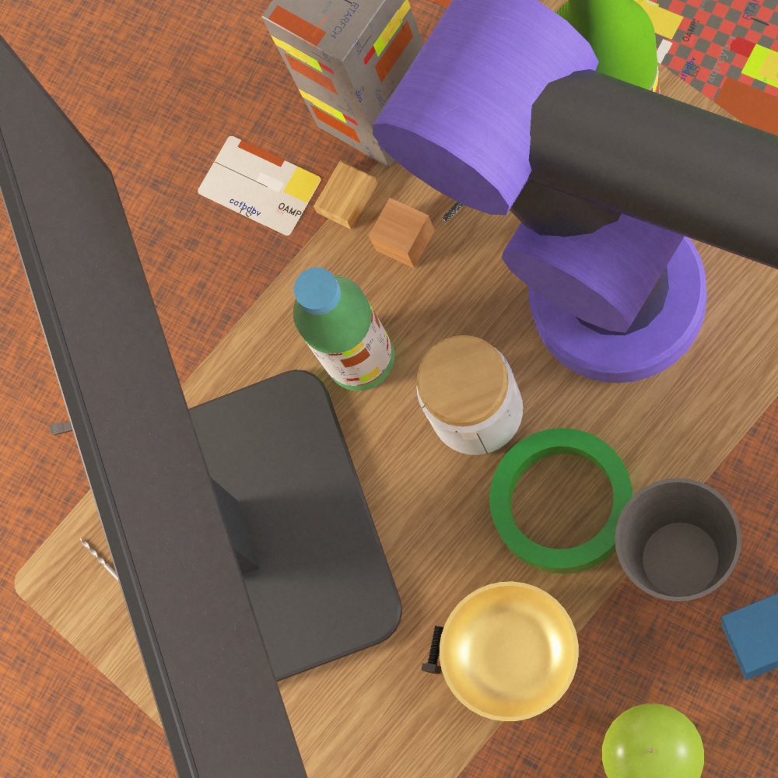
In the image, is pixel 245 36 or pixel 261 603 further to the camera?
pixel 245 36

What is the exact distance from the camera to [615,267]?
1.265m

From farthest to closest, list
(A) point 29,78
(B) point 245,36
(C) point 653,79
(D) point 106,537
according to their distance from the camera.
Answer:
(B) point 245,36 → (C) point 653,79 → (A) point 29,78 → (D) point 106,537

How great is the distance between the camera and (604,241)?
126.4 centimetres

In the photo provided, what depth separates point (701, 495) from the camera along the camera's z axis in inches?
53.53

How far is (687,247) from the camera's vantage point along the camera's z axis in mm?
1440

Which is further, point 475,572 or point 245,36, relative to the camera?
point 245,36

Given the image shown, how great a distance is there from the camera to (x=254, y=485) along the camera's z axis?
4.833 feet

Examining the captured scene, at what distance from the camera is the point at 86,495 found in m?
1.504

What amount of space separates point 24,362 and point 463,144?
518 millimetres

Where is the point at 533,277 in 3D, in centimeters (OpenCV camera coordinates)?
(9.7, -7.5, 132.1)

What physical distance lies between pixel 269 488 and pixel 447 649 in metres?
0.184

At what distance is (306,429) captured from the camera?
1478 millimetres

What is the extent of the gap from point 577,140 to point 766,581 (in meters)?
0.397

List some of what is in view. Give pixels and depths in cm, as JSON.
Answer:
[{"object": "card", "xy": [259, 185], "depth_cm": 154.7}, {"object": "cup", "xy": [678, 539], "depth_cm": 141.6}]

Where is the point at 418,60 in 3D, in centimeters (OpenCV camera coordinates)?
(1.8, -20.1, 120.0)

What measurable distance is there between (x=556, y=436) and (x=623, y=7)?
320 millimetres

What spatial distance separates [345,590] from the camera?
1441mm
